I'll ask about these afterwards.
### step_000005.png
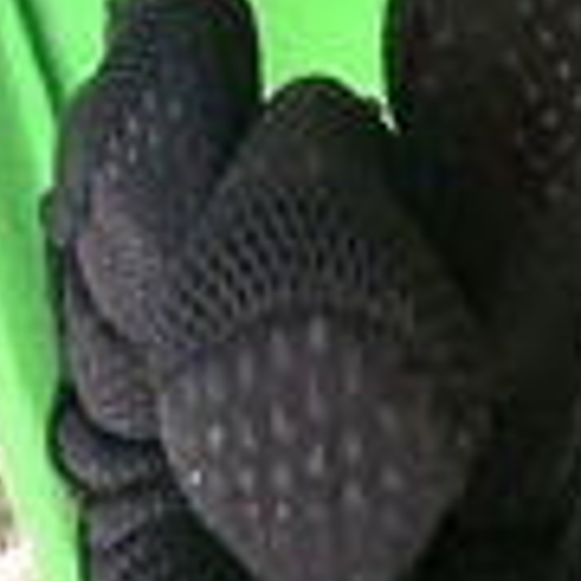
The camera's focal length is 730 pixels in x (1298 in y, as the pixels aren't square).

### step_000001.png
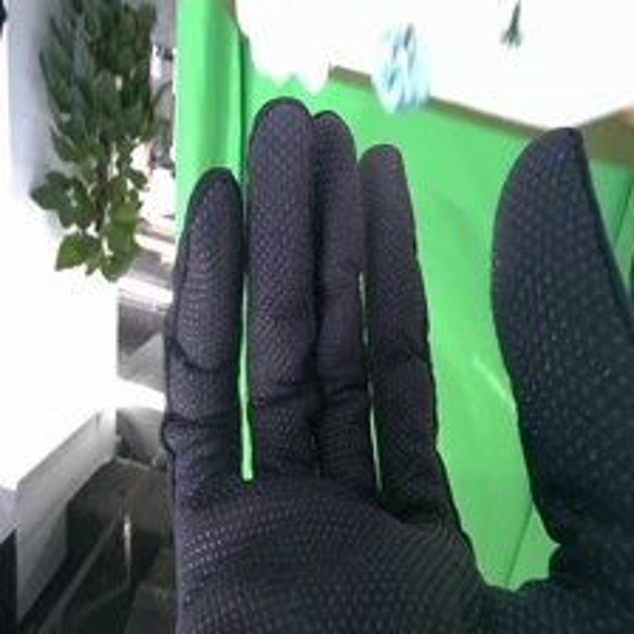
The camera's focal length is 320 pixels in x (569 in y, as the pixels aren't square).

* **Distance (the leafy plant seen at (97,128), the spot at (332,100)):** 2.10 m.
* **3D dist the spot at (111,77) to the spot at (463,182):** 2.42 m.
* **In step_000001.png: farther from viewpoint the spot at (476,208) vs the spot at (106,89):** The spot at (106,89).
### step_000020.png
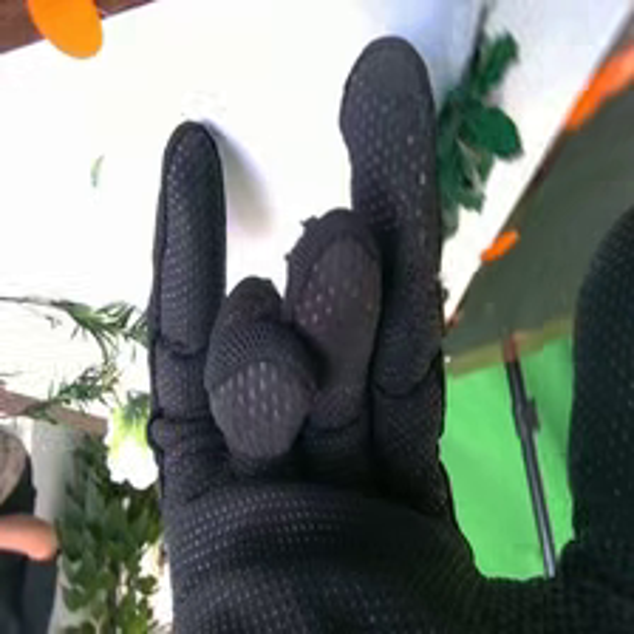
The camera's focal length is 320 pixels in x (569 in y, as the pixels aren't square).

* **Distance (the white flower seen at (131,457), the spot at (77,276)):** 0.11 m.
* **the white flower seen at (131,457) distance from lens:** 0.23 m.
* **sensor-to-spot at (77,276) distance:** 0.14 m.
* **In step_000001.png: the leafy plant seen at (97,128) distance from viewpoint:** 2.34 m.
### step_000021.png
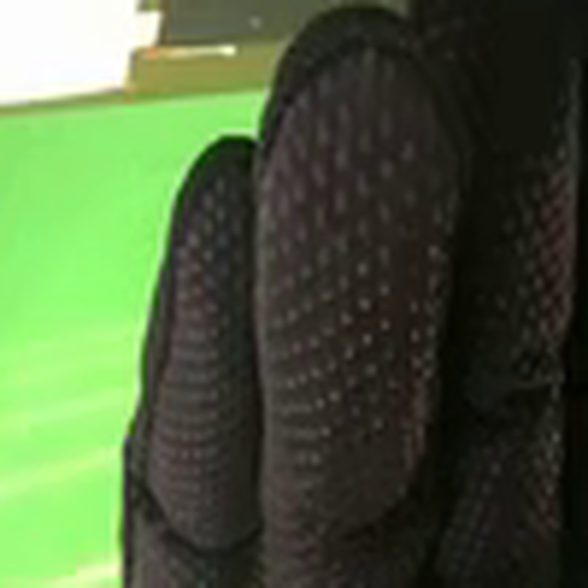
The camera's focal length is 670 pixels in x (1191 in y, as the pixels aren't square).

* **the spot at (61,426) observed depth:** 1.15 m.
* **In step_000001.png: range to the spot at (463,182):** 1.12 m.
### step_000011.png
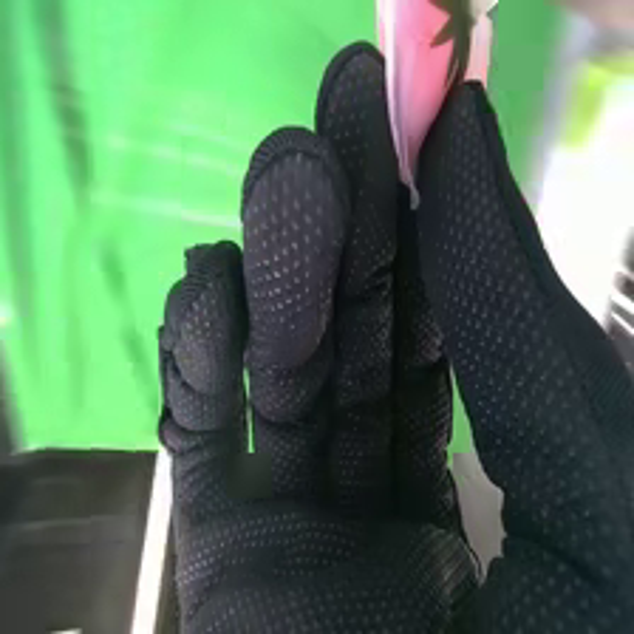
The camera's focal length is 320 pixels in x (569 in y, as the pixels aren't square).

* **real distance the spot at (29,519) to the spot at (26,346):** 1.24 m.
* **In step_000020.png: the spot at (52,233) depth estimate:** 0.12 m.
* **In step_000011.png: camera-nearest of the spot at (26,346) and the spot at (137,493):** The spot at (26,346).
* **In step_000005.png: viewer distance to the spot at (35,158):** 1.29 m.
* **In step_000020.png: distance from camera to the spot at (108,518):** 2.44 m.
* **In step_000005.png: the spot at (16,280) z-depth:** 1.32 m.
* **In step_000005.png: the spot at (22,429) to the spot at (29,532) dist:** 0.11 m.
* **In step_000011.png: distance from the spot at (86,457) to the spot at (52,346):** 1.27 m.
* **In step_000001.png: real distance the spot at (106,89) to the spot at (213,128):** 1.63 m.
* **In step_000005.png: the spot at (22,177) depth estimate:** 1.30 m.
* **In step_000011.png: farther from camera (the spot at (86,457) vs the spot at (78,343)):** The spot at (86,457).
